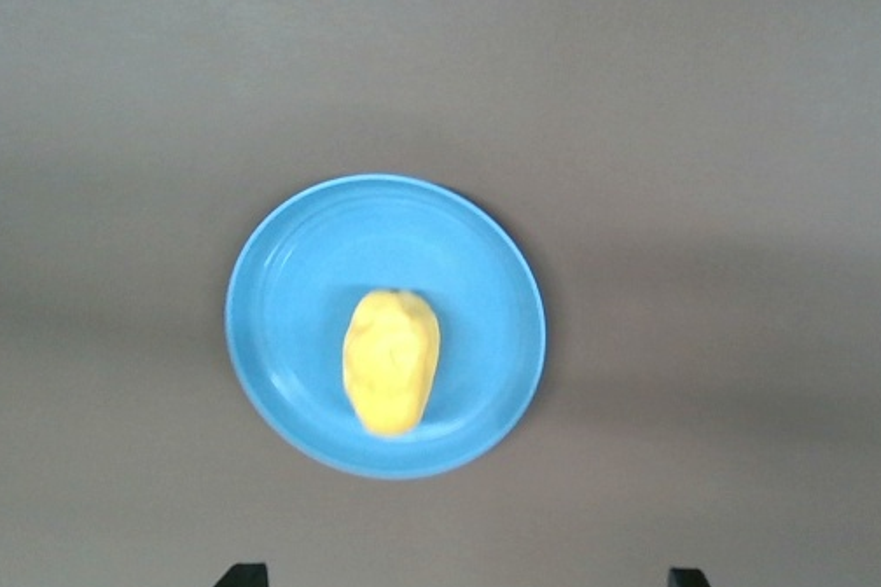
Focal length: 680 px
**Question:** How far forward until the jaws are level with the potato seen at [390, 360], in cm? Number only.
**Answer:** 23.1

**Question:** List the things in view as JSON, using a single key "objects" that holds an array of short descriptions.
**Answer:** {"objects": ["round blue plate", "yellow lumpy object", "grey-brown surface", "two black gripper tips"]}

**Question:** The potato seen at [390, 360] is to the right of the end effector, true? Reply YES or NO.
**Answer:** NO

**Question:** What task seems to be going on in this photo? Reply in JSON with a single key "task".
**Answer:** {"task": "picking up or placing an object on a dish"}

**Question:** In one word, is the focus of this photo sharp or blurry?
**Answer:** Blurry

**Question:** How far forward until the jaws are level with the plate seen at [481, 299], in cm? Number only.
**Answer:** 26.8

